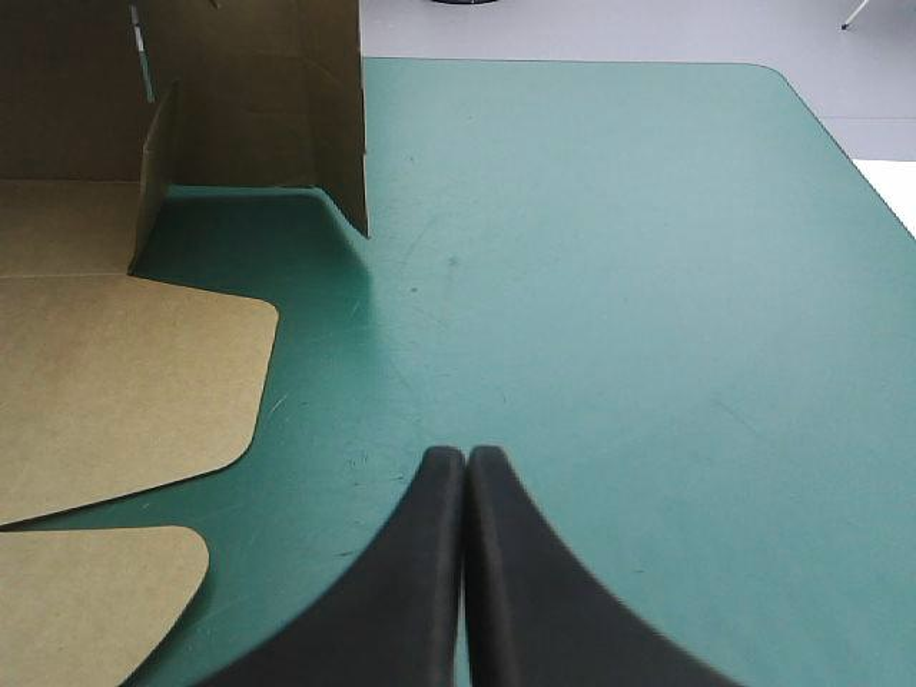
The box @ [115, 372] is positioned to the gripper's left.
